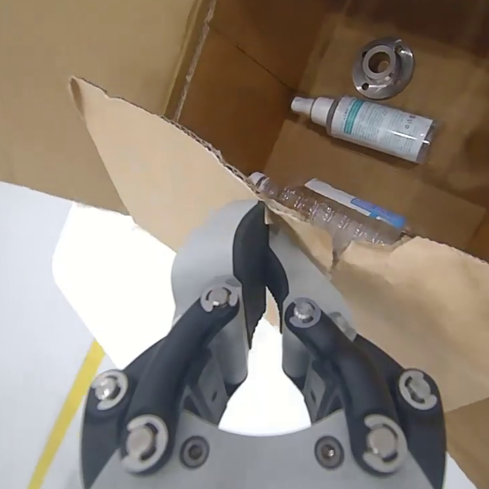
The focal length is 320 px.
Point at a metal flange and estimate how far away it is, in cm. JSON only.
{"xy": [383, 66], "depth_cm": 29.3}
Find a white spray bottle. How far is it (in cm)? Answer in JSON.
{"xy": [367, 122], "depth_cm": 28.0}
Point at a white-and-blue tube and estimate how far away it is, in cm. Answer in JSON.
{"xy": [359, 203], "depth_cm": 27.7}
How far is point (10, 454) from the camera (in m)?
2.069
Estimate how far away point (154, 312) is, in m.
0.470
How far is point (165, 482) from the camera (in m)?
0.055
